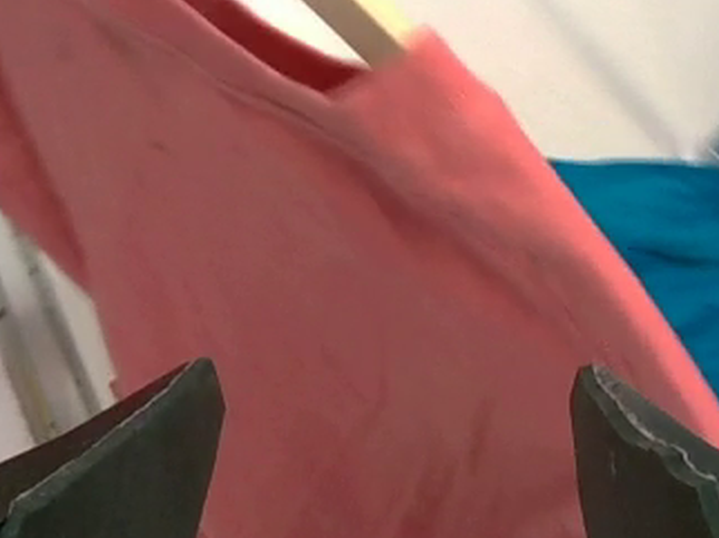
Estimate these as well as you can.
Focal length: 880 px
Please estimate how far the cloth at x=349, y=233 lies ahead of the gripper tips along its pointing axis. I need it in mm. 89 mm
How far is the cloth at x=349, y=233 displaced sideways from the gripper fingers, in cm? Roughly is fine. left 2 cm
